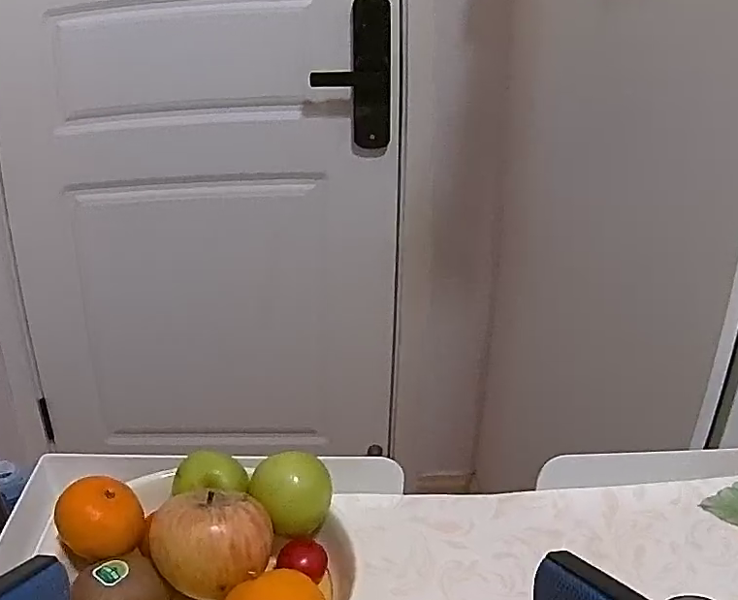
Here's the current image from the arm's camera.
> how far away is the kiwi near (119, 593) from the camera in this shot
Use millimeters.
Around 375mm.
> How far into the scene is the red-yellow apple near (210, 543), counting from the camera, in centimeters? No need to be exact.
Around 38cm.
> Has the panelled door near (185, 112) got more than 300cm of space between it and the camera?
No.
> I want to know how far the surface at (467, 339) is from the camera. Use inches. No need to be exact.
Around 58in.
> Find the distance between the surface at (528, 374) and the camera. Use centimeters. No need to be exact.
Around 119cm.
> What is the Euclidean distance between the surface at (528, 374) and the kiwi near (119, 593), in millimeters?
Around 917mm.
